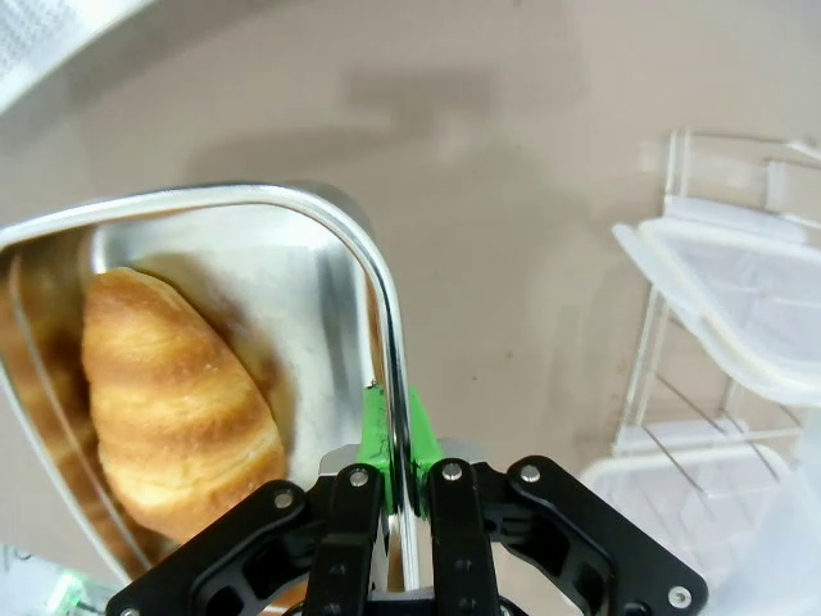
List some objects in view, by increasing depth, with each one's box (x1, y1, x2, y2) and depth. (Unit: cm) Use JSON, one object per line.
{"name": "white wire rack", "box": [613, 131, 821, 499], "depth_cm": 24.2}
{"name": "clear plastic lid", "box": [614, 217, 821, 406], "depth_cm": 27.1}

